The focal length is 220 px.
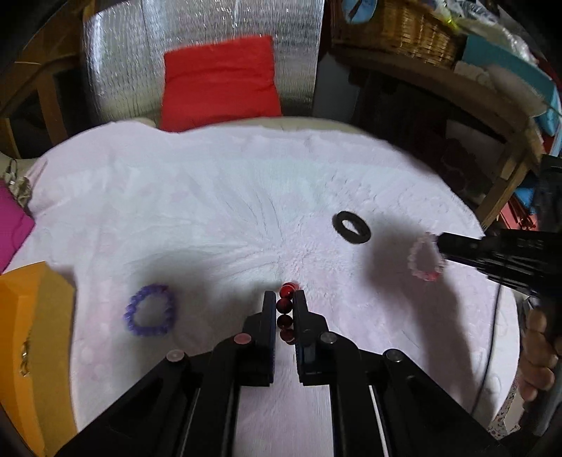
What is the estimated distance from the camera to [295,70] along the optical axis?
2.232ft

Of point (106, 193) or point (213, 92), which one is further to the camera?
point (213, 92)

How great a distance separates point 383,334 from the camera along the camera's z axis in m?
0.175

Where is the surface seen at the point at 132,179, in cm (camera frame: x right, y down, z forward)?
(-27.5, -11.4, 32.0)

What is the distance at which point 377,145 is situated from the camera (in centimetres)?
43.7

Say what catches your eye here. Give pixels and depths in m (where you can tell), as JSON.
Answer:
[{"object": "red cushion", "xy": [220, 82], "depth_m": 0.544}, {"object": "pale towel", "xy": [228, 218], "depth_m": 0.255}, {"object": "red bead bracelet", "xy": [285, 309]}, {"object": "silver foil backrest", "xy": [199, 24]}, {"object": "wicker basket", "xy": [397, 31]}, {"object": "orange box", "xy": [31, 337]}]

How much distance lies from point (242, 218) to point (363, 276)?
154 mm

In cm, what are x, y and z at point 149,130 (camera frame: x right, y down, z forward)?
(-34.4, -29.0, 43.5)

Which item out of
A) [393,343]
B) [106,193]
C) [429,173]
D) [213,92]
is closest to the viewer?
[393,343]

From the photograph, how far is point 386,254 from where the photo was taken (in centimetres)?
23.7

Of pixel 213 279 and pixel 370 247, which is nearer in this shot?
pixel 213 279

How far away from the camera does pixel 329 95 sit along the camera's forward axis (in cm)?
79.9

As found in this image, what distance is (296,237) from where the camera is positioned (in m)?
0.241

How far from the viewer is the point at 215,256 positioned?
0.217 metres

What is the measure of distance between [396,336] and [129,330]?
0.259 meters

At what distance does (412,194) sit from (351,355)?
346 mm

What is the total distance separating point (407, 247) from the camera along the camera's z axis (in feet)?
0.804

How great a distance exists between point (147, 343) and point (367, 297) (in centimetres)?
21.8
